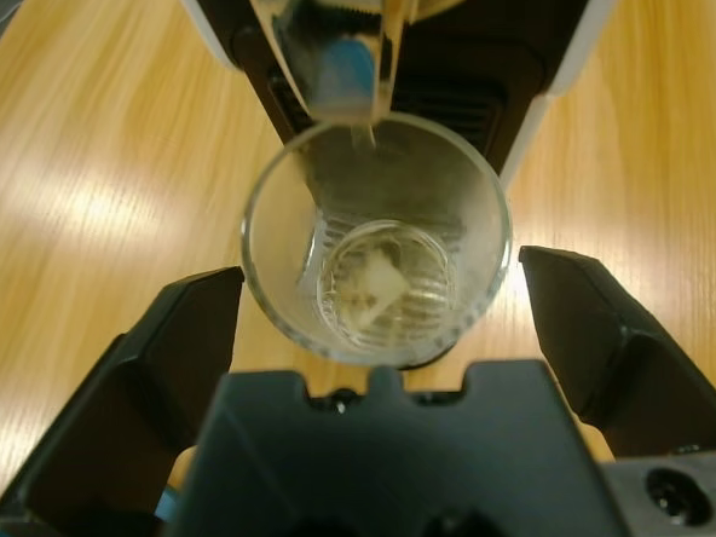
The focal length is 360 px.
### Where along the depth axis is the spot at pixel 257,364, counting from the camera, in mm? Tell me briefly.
Close to 198 mm.

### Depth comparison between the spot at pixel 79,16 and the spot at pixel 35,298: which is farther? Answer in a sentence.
The spot at pixel 79,16 is deeper.

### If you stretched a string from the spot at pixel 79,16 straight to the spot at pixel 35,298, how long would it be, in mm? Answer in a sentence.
They're about 242 mm apart.

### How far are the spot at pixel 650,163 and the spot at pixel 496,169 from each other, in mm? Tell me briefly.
About 146 mm, straight-line.

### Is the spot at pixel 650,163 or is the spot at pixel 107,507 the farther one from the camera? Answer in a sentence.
The spot at pixel 650,163 is further away.

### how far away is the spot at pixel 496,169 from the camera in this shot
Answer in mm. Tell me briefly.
Looks like 132 mm.

